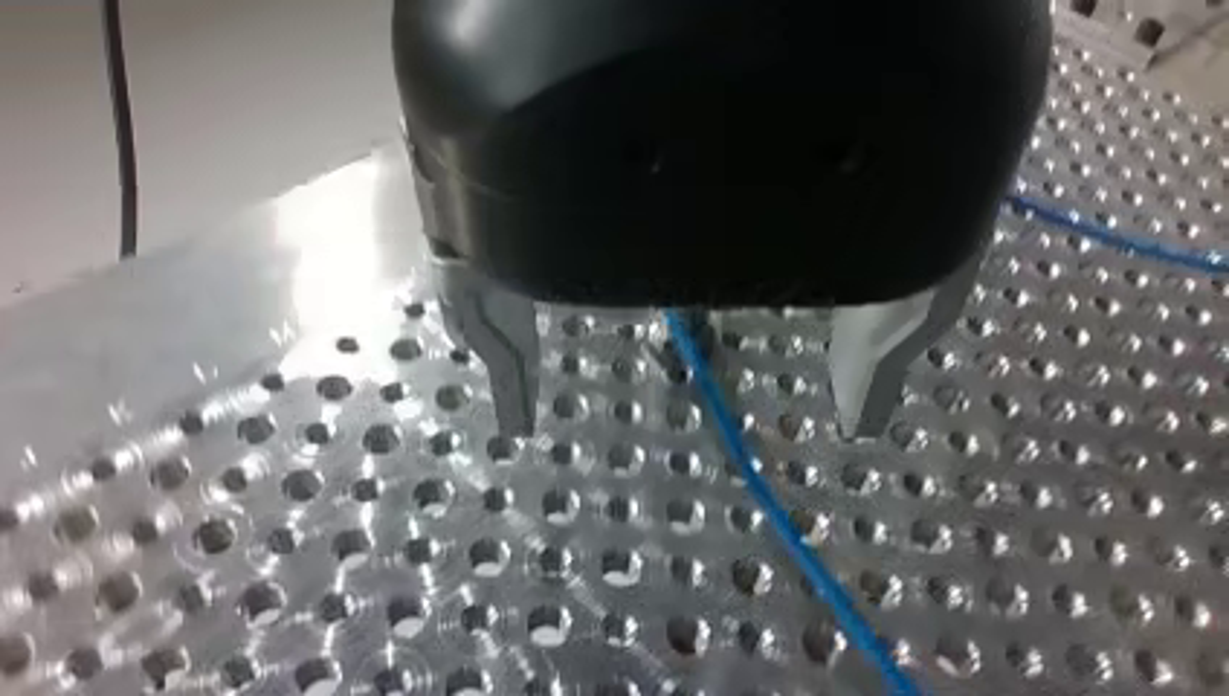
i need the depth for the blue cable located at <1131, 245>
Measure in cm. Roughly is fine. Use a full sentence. In camera coordinates, the blue cable located at <1131, 245> has a depth of 27 cm.
